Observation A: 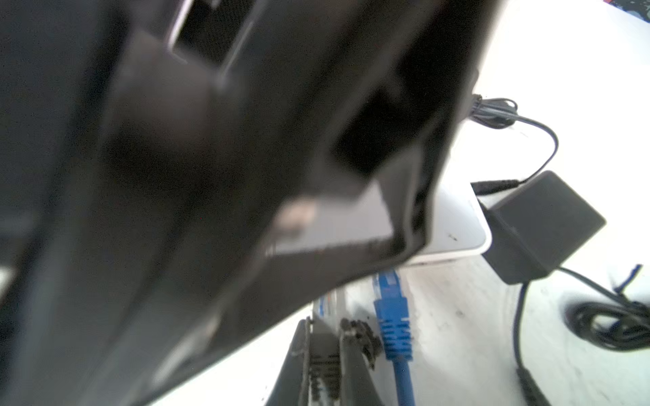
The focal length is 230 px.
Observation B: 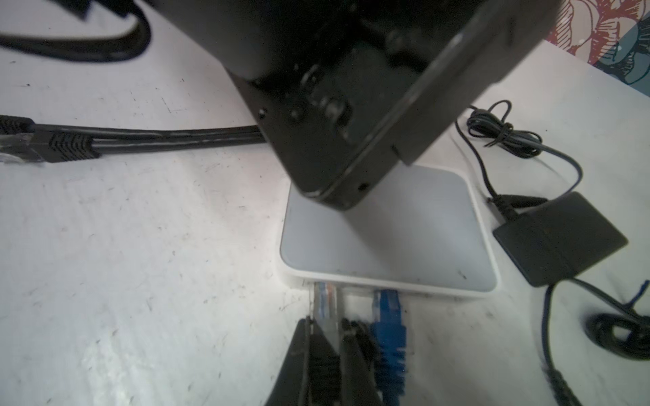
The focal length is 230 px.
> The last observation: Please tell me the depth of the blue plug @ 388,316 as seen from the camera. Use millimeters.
About 97 millimeters.
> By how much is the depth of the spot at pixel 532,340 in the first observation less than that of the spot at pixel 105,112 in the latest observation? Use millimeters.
37 millimeters.
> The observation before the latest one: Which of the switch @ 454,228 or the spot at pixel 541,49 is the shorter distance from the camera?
The switch @ 454,228.
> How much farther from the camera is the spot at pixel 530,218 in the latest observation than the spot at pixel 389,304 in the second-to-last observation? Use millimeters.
24 millimeters.
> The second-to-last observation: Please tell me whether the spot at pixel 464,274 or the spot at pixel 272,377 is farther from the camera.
The spot at pixel 464,274.
